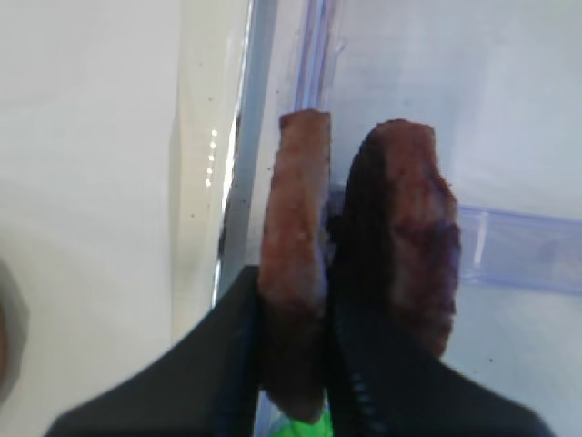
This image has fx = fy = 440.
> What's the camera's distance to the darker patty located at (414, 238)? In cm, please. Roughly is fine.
10 cm
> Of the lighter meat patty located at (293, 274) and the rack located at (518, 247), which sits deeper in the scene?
the rack
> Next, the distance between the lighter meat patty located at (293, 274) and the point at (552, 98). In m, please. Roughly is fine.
0.16 m
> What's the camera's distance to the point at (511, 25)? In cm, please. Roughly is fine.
18 cm
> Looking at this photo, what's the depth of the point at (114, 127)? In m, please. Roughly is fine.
0.18 m
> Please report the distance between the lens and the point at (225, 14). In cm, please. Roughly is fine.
18 cm
